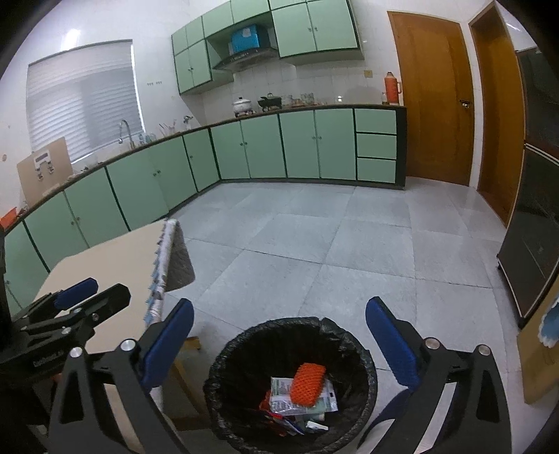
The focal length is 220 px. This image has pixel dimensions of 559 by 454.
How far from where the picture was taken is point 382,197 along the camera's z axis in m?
1.652

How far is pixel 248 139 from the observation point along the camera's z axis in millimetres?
2142

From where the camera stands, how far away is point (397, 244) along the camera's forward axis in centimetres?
111.3

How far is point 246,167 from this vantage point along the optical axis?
92.91 inches

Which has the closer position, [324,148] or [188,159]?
[324,148]

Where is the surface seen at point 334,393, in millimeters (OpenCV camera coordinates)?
(140, 401, 436)

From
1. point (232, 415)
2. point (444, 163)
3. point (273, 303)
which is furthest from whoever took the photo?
point (444, 163)

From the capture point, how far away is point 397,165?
1627 millimetres

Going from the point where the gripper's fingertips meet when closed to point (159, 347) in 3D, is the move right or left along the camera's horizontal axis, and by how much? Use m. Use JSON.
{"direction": "left", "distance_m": 0.055}

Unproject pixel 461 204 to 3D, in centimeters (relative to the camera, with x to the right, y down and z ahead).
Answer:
(162.0, -30.8, 139.4)

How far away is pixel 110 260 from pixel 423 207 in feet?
6.200

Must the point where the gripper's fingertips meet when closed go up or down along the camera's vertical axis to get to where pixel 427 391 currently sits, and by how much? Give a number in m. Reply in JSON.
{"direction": "down", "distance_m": 0.017}

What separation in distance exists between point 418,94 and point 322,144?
50.34 inches

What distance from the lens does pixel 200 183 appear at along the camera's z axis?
2.319 metres

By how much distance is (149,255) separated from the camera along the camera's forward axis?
403 millimetres

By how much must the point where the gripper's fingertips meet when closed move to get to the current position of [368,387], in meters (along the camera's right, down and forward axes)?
(0.166, 0.244, 0.179)

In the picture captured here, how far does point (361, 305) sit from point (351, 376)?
1.566 feet

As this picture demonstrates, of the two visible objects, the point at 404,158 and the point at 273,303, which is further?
the point at 404,158

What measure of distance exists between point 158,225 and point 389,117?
182.5 cm

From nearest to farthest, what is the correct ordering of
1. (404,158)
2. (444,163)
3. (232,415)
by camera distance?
(232,415), (404,158), (444,163)

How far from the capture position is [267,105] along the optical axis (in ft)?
6.667

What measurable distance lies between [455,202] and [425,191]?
1.074 feet

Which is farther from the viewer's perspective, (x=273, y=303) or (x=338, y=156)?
(x=338, y=156)

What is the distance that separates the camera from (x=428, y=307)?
0.726m

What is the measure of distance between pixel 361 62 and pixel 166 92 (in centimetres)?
240.0

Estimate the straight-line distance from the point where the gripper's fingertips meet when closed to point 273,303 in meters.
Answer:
0.816

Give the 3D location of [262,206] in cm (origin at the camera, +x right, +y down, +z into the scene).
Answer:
(-15.4, -27.4, 180.9)
